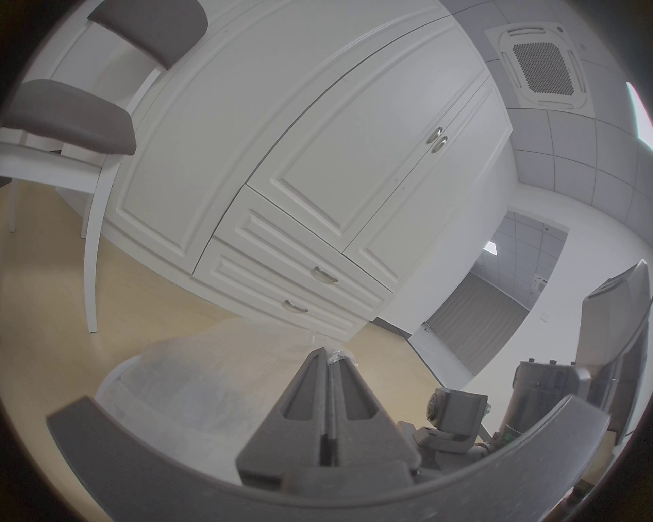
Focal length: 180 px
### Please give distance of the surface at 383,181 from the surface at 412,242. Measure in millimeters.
311 mm.

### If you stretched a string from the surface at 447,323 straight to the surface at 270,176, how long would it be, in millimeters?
6609 mm.

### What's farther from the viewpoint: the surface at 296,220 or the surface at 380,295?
The surface at 380,295.

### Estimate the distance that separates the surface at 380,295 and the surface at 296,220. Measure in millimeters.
515 mm.

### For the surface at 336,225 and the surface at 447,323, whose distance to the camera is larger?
The surface at 447,323.

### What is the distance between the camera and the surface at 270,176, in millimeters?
464 mm.

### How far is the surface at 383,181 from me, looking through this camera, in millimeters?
566 mm.

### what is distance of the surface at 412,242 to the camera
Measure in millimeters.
726 mm.

